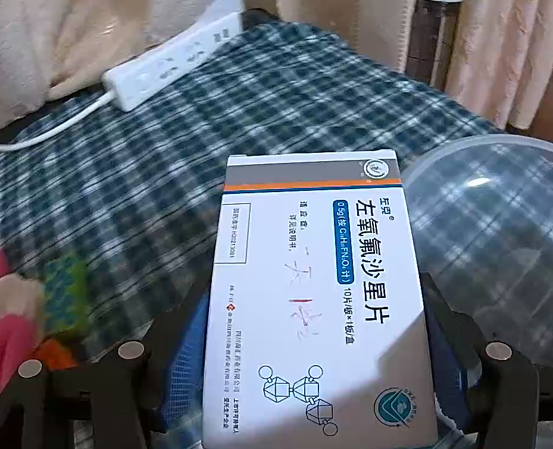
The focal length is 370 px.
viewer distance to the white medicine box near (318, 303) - 10.1 cm
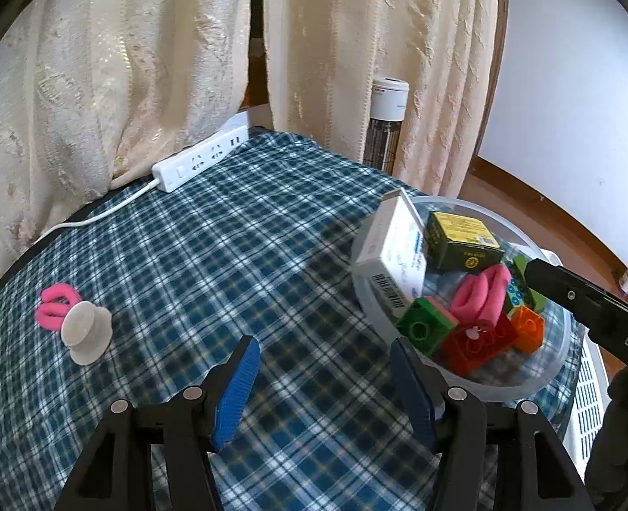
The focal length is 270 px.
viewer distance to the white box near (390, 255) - 18.1 cm
